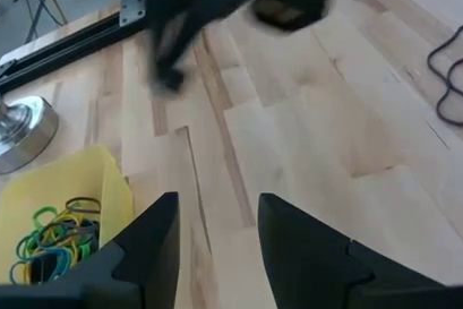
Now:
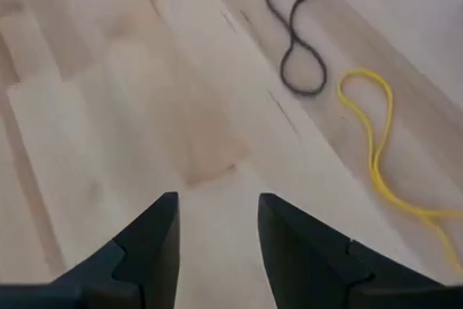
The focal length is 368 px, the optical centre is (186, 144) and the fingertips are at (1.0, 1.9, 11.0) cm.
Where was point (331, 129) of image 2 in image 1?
out of view
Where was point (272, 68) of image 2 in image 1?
[429, 106]
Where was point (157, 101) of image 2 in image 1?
[333, 123]
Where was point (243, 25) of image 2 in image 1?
[407, 79]
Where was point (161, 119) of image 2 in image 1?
[334, 134]
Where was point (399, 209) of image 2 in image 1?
out of view
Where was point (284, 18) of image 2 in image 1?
[442, 75]
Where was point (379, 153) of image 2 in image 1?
out of view
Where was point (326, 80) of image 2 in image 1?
out of view
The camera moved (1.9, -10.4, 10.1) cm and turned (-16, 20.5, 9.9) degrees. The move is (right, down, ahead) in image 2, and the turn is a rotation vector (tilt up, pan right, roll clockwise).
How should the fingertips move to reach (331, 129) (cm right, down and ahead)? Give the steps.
Match in image 1: out of view, so can't triangulate
Estimated depth ≈ 22.5 cm
Right of the camera = (x - centre x) × depth / focal length = (331 - 186) × 22.5 / 368 = 8.9 cm
Down from the camera = (y - centre y) × depth / focal length = (129 - 144) × 22.5 / 368 = -0.9 cm
Offset = (right, down, depth) - fingertips = (8.9, -0.9, 22.5) - (1.0, 1.9, 11.0) = (7.9, -2.8, 11.5) cm
Would the fingertips close on that exact spot? no
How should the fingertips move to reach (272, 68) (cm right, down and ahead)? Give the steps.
Match in image 1: (429, 106)
Lens distortion: small
Corrected for the turn = (429, 106) rotated by (16, -20.5, -9.9) degrees = (264, -19)
Parallax in y = -19 - 68 = -87 px
Pixels from centre = -19 - 144 = -163 px
Depth = (focal length × move down - pixels from centre × move ahead) / parallax = (368 × (-10.4) - (-163) × 10.1) / (-87) = (-3827.2 - (-1646.3)) / (-87) = -2180.9 / (-87) = 25.1 cm
Right of the camera = (x - centre x) × depth / focal length = (272 - 186) × 25.1 / 368 = 5.9 cm
Down from the camera = (y - centre y) × depth / focal length = (68 - 144) × 25.1 / 368 = -5.2 cm
Offset = (right, down, depth) - fingertips = (5.9, -5.2, 25.1) - (1.0, 1.9, 11.0) = (4.9, -7.1, 14.1) cm
Would the fingertips close on that exact spot? no
